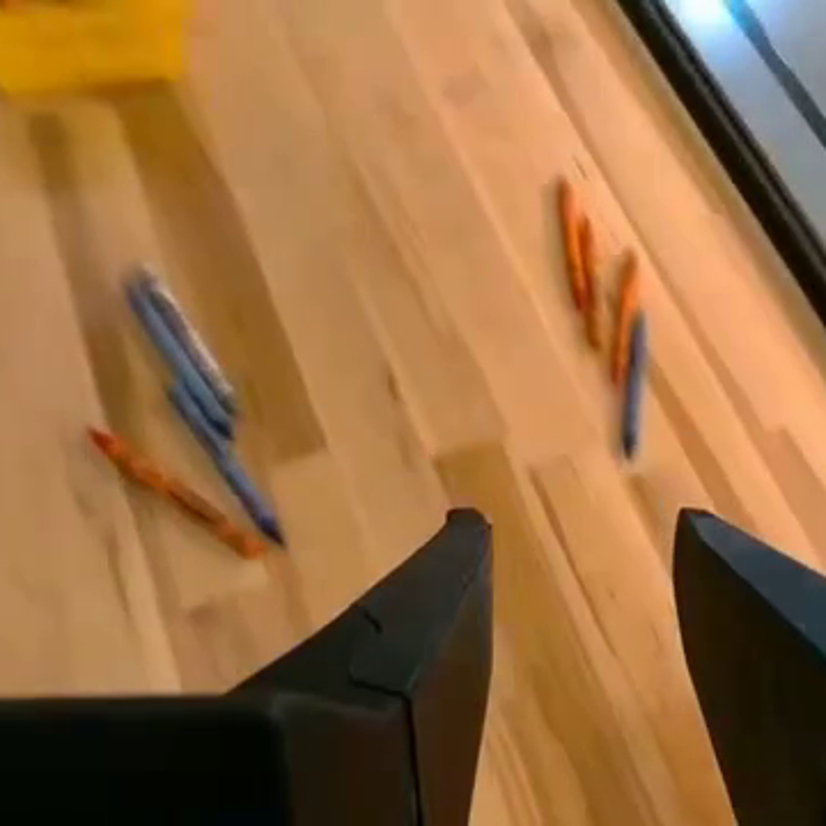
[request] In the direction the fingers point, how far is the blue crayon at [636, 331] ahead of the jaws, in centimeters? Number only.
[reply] 32.2
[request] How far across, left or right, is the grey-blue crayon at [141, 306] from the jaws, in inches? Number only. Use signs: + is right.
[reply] -7.7
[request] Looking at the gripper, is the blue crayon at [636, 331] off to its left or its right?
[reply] right
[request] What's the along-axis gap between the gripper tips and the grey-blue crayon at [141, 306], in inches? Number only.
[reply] 10.0
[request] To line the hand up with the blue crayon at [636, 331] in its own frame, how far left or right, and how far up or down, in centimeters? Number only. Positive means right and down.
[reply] 5.2, 5.1
